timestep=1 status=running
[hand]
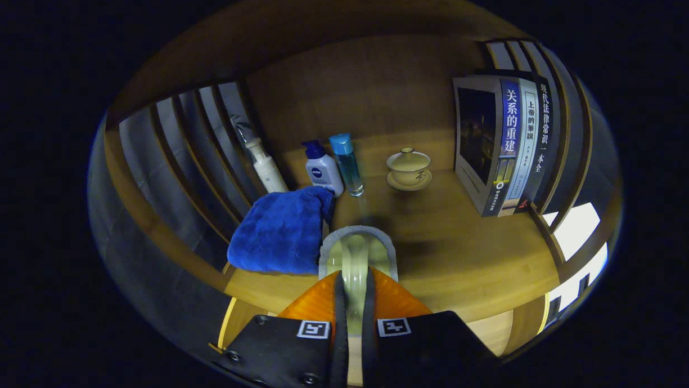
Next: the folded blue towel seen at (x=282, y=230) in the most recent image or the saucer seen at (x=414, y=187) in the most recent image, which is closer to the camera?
Comparing the folded blue towel seen at (x=282, y=230) in the most recent image and the saucer seen at (x=414, y=187) in the most recent image, the smaller distance from the camera belongs to the folded blue towel.
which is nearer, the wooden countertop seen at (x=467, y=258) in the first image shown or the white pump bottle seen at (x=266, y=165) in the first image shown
Looking at the wooden countertop seen at (x=467, y=258) in the first image shown and the white pump bottle seen at (x=266, y=165) in the first image shown, what sits nearer the lens is the wooden countertop.
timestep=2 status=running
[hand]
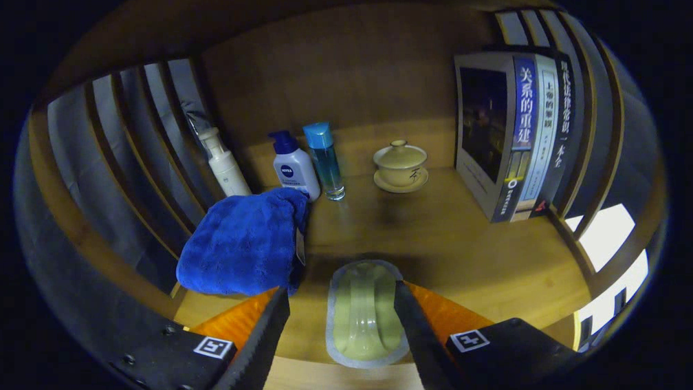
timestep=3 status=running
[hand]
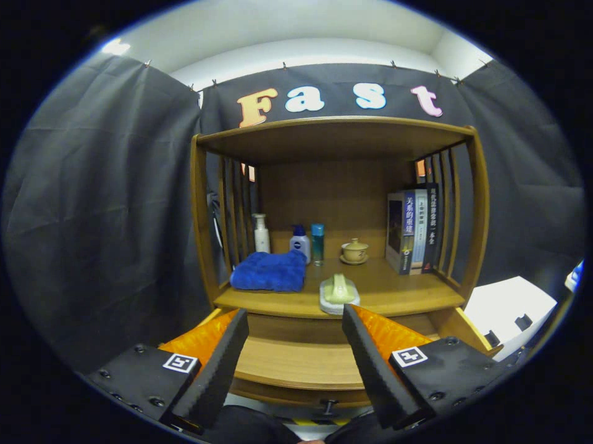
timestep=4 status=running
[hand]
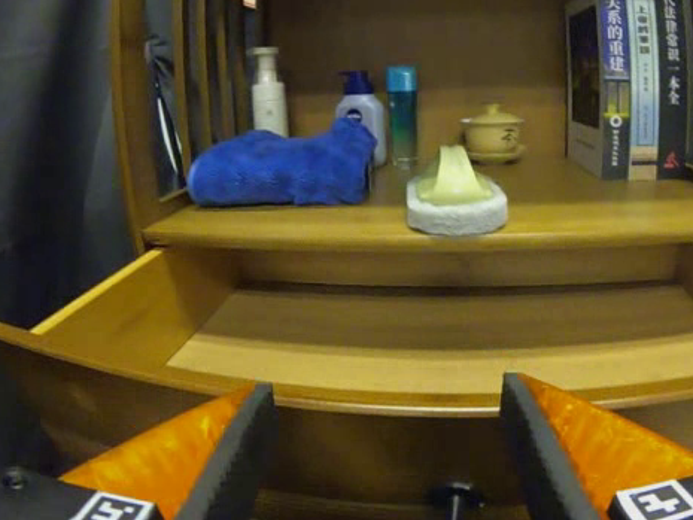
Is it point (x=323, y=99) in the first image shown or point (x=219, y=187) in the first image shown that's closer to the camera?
Comparing point (x=323, y=99) in the first image shown and point (x=219, y=187) in the first image shown, the smaller distance from the camera belongs to point (x=219, y=187) in the first image shown.
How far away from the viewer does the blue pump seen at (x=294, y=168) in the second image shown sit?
The estimated depth of the blue pump seen at (x=294, y=168) in the second image shown from the camera is 13.5 in.
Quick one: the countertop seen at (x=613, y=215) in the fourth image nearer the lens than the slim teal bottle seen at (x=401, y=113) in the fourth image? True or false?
true
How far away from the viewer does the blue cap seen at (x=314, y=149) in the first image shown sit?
The blue cap seen at (x=314, y=149) in the first image shown is at a depth of 13.3 in.
